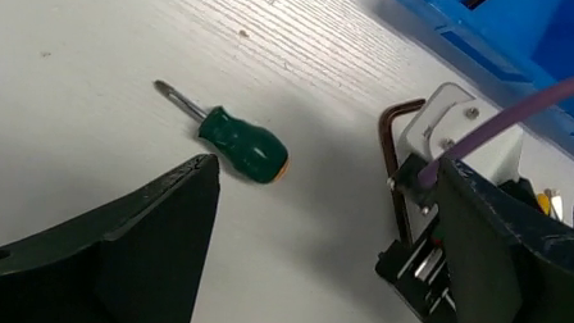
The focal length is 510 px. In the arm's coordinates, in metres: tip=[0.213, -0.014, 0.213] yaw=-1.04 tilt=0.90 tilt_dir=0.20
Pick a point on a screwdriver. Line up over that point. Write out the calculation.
Screwdriver: pixel (255, 151)
Going straight down, the gripper lands at: (229, 123)
Gap right in the picture ≈ 0.015 m
Gap up in the picture ≈ -0.018 m
Picture right, in the arm's axes = (cos(yaw), sin(yaw)) = (cos(-1.04), sin(-1.04)) = (0.506, -0.862)
Picture up, in the arm's axes = (-sin(yaw), cos(yaw)) = (0.862, 0.506)
Move = gap right × picture right + gap up × picture up = 0.015 × (0.506, -0.862) + (-0.018) × (0.862, 0.506) = (-0.008, -0.022) m
New position = tip + move = (0.213, -0.014) + (-0.008, -0.022) = (0.205, -0.036) m
Length of the move = √((-0.008)² + (-0.022)²) = 0.023 m
Already lined up (within 0.02 m)? 0.023 ≥ 0.02, so no
